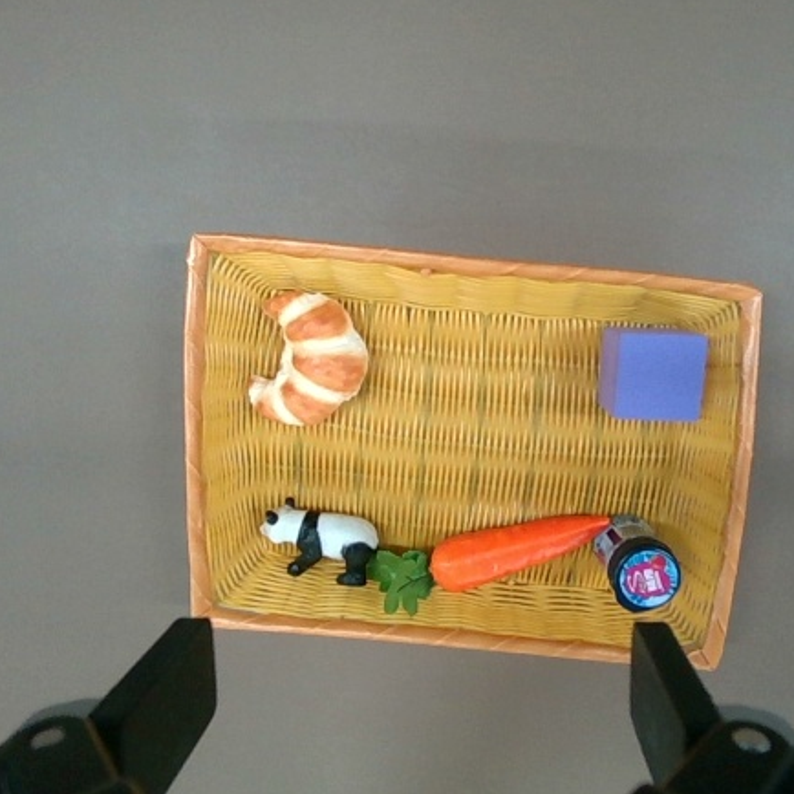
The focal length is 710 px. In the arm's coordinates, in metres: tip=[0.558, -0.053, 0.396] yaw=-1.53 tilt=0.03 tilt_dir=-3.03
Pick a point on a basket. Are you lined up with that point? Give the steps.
Basket: pixel (474, 425)
Going straight down, the gripper lands at: (453, 416)
Offset right in the image ≈ 0.017 m
Offset up in the image ≈ -0.008 m
Image right, in the arm's axes = (cos(yaw), sin(yaw)) = (cos(-1.53), sin(-1.53)) = (0.041, -0.999)
Image up, in the arm's axes = (-sin(yaw), cos(yaw)) = (0.999, 0.041)
Move = offset right * image right + offset up * image up = 0.017 * (0.041, -0.999) + (-0.008) * (0.999, 0.041) = (-0.007, -0.017) m
Goal = tip + move = (0.558, -0.053) + (-0.007, -0.017) = (0.551, -0.070) m
Length of the move = sqrt((-0.007)^2 + (-0.017)^2) = 0.018 m
Lined up (within 0.02 m)? 0.018 < 0.02, so yes
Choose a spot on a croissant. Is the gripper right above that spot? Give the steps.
Croissant: pixel (324, 352)
Going straight down, the gripper lands at: (453, 416)
Offset right in the image ≈ -0.088 m
Offset up in the image ≈ 0.055 m
Image right, in the arm's axes = (cos(yaw), sin(yaw)) = (cos(-1.53), sin(-1.53)) = (0.041, -0.999)
Image up, in the arm's axes = (-sin(yaw), cos(yaw)) = (0.999, 0.041)
Move = offset right * image right + offset up * image up = -0.088 * (0.041, -0.999) + 0.055 * (0.999, 0.041) = (0.051, 0.090) m
Goal = tip + move = (0.558, -0.053) + (0.051, 0.090) = (0.609, 0.037) m
Length of the move = sqrt(0.051^2 + 0.090^2) = 0.103 m
Lined up (within 0.02 m)? 0.103 >= 0.02, so no
